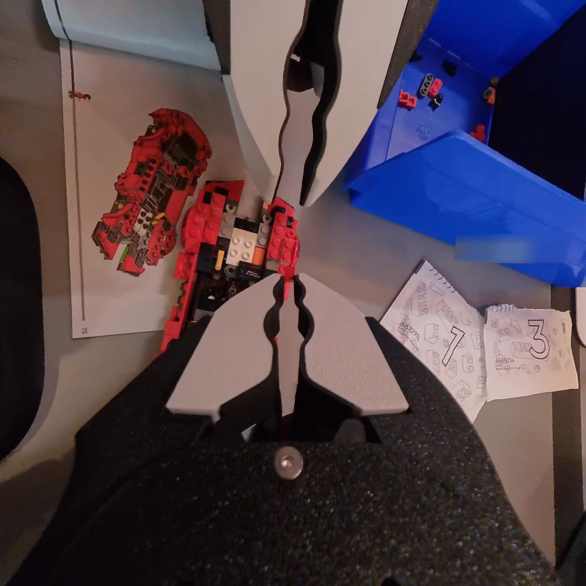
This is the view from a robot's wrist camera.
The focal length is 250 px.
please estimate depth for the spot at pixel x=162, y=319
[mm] 161 mm
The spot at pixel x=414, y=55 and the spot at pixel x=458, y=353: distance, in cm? 27.5 cm
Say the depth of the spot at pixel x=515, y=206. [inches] 5.6 in
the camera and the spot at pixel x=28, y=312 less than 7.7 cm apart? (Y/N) N
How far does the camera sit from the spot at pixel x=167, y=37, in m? 0.155 m
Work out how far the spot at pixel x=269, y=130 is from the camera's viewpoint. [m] 0.108 m
